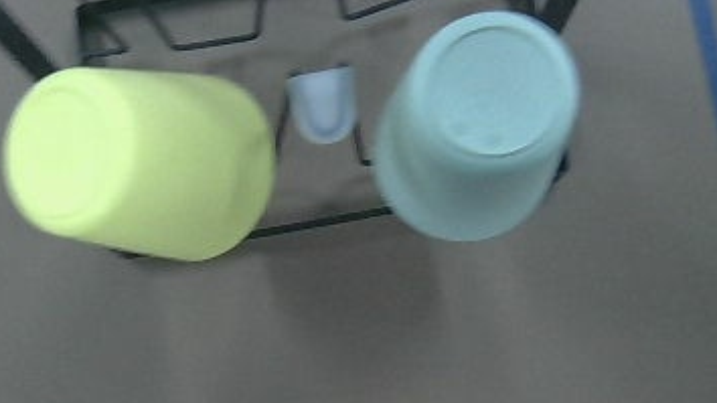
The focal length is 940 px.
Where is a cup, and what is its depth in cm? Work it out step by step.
Location: (148, 163)
Endpoints: (127, 249), (149, 72)
Apparent span = sqrt((149 - 127)^2 + (249 - 72)^2) = 178 px
Physical span: about 6.0 cm
Depth = focal length * physical span / apparent span = 940 * 6.0 / 178 = 31.7 cm
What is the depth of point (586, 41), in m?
0.467
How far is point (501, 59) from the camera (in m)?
0.271
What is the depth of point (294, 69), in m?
0.466
